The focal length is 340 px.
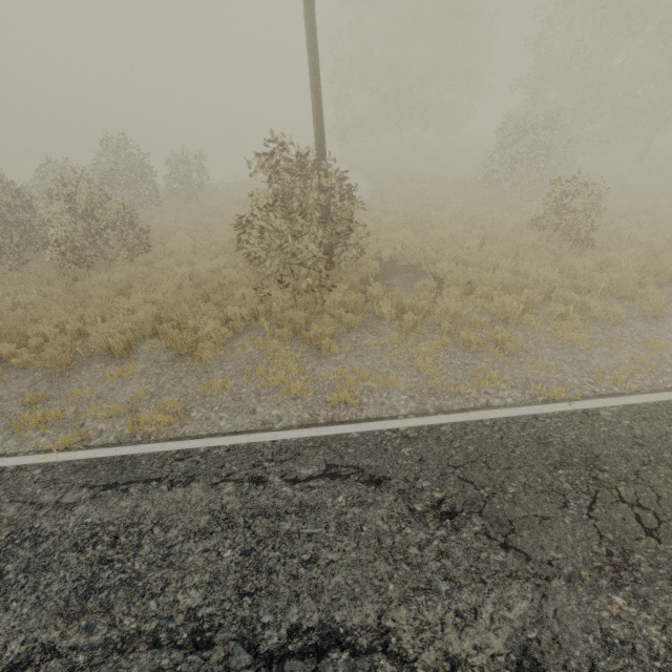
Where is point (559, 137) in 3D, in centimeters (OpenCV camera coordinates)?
(1095, -976, 1648)

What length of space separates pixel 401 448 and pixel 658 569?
8.84 ft

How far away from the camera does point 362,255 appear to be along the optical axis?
385 inches

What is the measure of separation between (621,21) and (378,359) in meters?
20.2

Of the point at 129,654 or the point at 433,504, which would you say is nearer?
the point at 129,654

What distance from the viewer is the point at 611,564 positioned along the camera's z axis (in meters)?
3.29

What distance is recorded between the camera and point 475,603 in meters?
3.11

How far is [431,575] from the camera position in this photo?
332 centimetres

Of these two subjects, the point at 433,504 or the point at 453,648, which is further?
the point at 433,504

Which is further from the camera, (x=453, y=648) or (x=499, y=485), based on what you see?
(x=499, y=485)

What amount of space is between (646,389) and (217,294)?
9.12 meters

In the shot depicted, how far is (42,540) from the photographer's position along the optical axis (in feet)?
12.8

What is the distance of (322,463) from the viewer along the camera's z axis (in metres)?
4.52

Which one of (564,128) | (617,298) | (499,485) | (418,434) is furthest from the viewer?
(564,128)

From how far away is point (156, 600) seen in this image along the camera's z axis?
10.9 ft

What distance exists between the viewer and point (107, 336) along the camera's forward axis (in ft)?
24.4

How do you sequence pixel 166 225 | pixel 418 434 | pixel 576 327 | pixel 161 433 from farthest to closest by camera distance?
pixel 166 225 > pixel 576 327 > pixel 161 433 > pixel 418 434

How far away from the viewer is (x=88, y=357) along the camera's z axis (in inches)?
288

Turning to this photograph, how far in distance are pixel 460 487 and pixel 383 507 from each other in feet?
3.20

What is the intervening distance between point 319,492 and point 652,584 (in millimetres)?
3336

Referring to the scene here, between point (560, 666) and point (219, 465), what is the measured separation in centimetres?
401

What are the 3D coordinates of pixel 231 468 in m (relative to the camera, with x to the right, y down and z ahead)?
(-1.42, 1.80, 4.56)
